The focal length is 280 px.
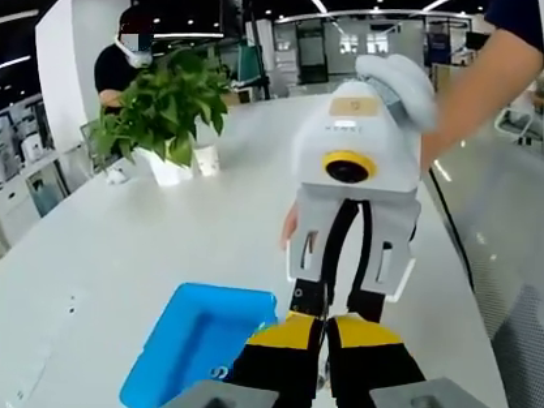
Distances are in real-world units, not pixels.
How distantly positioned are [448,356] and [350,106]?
0.251m

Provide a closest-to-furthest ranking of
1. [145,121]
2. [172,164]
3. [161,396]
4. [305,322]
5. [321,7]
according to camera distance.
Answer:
[305,322], [161,396], [145,121], [172,164], [321,7]

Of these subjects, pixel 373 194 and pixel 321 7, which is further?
pixel 321 7

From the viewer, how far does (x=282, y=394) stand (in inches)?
2.28

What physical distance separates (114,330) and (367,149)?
39.1cm

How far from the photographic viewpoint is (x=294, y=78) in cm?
525.9

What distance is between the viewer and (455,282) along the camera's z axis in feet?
0.897

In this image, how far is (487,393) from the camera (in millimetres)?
147

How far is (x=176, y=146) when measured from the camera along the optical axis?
606 millimetres

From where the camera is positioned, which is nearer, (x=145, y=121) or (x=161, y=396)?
(x=161, y=396)

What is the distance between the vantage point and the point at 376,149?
4.77 inches

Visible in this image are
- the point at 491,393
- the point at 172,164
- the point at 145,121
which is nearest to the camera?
the point at 491,393

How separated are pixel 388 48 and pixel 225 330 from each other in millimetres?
5774

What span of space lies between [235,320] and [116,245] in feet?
1.138

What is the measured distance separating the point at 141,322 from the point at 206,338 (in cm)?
10.8

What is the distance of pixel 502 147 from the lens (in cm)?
26.8

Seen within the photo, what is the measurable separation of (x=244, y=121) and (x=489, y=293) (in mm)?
1210

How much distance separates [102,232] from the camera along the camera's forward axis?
56.4cm

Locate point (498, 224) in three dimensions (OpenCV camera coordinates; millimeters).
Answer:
(293, 31, 269)

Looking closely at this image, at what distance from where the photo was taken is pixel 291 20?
184.14 inches

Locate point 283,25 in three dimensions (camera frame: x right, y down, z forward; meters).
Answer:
(0.096, -3.637, 4.777)

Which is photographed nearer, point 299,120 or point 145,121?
point 145,121

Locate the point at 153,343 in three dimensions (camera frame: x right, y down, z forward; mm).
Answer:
(-129, 143, 240)
